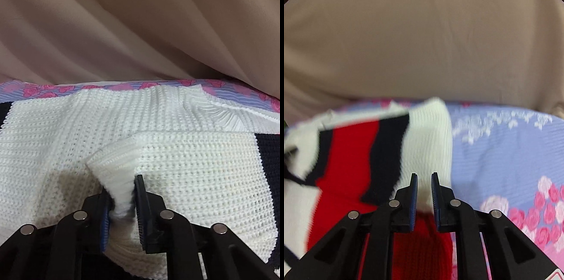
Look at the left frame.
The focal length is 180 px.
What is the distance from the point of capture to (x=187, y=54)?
21.5 centimetres

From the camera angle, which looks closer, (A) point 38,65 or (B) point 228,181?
(B) point 228,181

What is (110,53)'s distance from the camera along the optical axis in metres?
0.223

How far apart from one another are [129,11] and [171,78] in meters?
0.118

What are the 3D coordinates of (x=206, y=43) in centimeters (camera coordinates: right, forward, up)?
(8.8, 19.0, 12.3)

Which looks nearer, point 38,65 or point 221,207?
point 221,207

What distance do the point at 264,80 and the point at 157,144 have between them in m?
0.204

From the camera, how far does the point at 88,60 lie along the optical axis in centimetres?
23.5

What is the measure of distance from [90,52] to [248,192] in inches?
10.02

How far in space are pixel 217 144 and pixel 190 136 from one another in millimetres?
27

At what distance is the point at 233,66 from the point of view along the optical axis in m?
0.211

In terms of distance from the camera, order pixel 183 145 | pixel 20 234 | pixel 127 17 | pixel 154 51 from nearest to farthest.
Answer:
1. pixel 20 234
2. pixel 183 145
3. pixel 127 17
4. pixel 154 51

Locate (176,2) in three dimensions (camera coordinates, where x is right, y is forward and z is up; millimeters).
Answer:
(44, 147, 149)

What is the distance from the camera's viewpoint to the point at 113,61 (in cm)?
23.5

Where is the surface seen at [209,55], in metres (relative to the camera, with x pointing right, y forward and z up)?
(0.097, 0.208, 0.114)

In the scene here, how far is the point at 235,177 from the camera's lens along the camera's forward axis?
0.134 m

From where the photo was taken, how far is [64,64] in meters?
0.240

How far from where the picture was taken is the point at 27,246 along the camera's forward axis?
0.046 metres

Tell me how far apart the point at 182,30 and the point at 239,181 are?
0.584 feet

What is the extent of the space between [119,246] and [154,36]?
22.4 centimetres

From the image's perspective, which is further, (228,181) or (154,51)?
(154,51)

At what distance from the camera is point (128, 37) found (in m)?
0.199

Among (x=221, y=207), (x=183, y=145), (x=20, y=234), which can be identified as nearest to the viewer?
(x=20, y=234)
